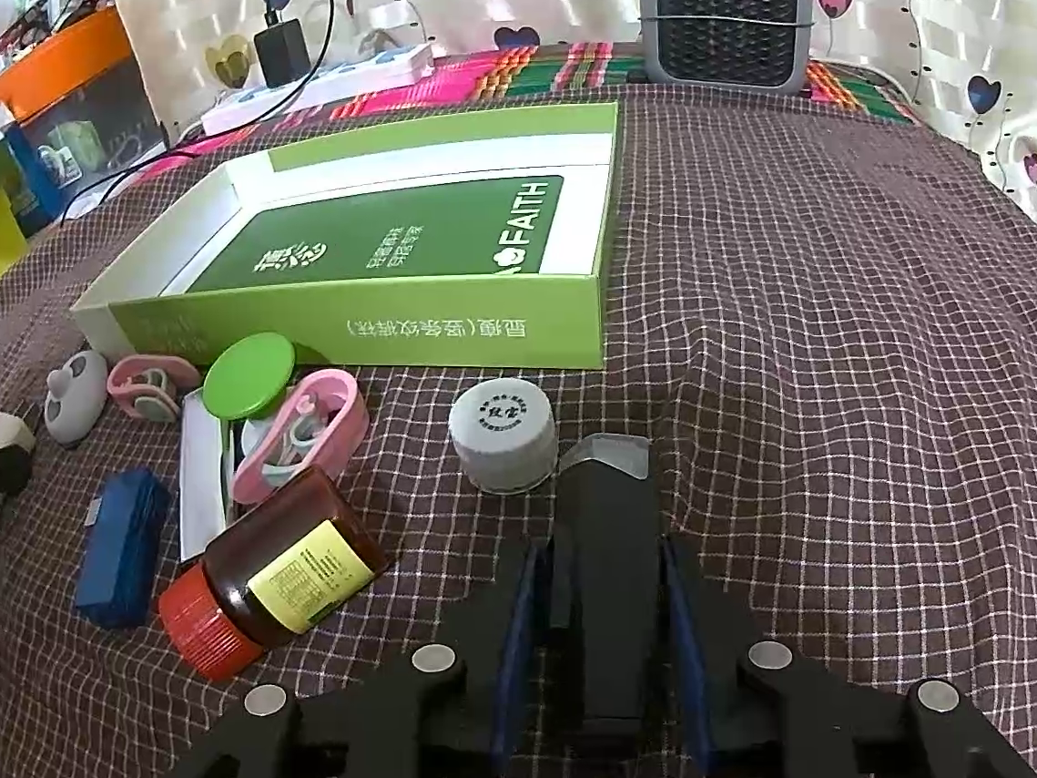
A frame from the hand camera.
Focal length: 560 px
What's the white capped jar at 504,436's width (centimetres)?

2.6

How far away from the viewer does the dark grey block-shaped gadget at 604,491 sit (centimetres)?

11.6

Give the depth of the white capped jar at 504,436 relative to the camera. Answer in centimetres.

13.4

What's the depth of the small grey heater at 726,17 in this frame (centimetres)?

29.1

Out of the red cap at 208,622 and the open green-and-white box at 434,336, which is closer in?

red cap

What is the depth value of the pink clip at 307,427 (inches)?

5.9

